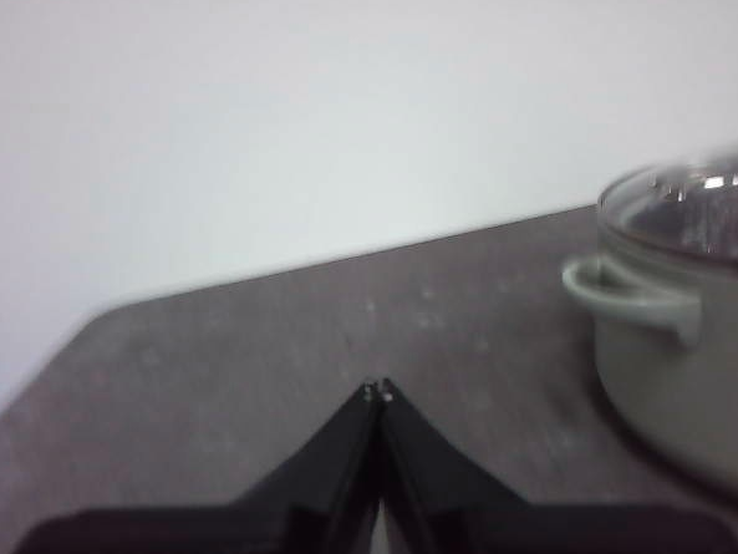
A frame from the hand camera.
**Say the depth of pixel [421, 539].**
approximately 3.0 inches

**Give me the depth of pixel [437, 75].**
approximately 28.9 inches

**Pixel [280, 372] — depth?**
approximately 20.2 inches

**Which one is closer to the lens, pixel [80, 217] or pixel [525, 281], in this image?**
pixel [525, 281]

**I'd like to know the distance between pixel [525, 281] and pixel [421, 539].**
approximately 21.3 inches

